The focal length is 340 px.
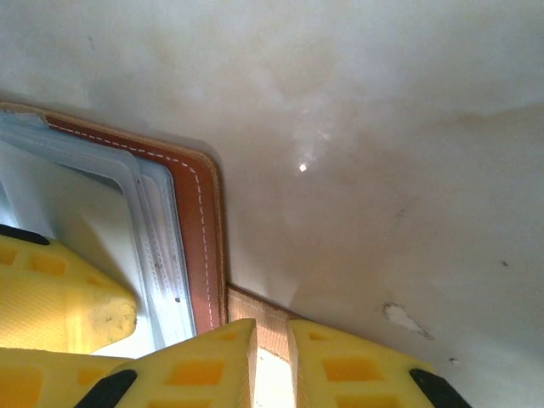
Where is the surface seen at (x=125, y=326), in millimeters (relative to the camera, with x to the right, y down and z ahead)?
(-48, 39, 109)

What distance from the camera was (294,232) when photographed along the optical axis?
0.07 metres

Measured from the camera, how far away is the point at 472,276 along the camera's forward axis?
6.0 cm

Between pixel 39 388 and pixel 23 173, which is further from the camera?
pixel 23 173

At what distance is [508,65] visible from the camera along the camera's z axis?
0.04 m

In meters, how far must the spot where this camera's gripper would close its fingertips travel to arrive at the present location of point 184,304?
0.03

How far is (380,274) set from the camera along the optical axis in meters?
0.07

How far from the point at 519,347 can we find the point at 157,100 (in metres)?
0.09

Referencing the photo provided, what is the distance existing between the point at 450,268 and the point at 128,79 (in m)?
0.08

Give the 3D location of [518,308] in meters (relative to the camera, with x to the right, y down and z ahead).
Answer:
(0.044, 0.018, 0.059)

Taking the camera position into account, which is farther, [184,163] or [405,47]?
[184,163]

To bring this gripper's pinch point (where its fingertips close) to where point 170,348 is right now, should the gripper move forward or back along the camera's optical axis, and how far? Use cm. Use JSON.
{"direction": "back", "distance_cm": 2.1}

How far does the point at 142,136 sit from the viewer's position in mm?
82

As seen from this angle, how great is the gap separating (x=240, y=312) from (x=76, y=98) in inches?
2.93

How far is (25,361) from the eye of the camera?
0.07m

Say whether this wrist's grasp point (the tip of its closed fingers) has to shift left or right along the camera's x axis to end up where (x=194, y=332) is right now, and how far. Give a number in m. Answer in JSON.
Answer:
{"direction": "left", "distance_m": 0.026}

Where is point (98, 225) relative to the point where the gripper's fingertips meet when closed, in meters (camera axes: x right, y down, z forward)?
(-0.052, -0.030, 0.005)

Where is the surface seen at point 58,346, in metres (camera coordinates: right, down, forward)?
(-0.065, 0.042, 0.100)

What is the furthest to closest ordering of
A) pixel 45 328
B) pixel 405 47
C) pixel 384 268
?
pixel 45 328 > pixel 384 268 > pixel 405 47

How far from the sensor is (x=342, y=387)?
5.8 centimetres

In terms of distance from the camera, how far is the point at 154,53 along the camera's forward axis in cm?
6.9

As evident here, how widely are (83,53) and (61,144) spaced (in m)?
0.02

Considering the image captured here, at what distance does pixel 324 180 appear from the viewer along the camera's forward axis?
65 mm

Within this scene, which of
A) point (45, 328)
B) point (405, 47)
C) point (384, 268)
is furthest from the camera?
point (45, 328)

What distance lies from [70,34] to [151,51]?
1.00 inches
